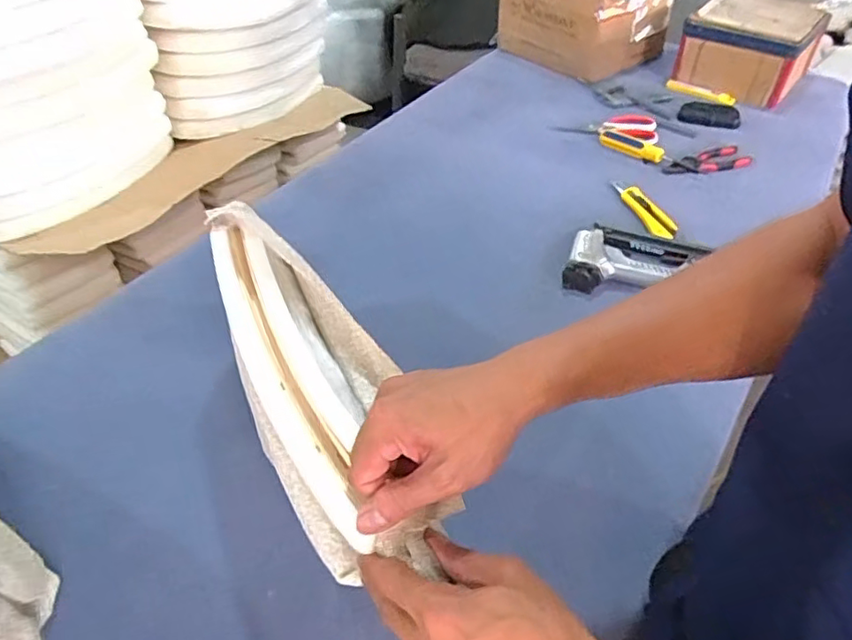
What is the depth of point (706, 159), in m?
1.016
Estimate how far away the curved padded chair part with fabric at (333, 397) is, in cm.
48.3
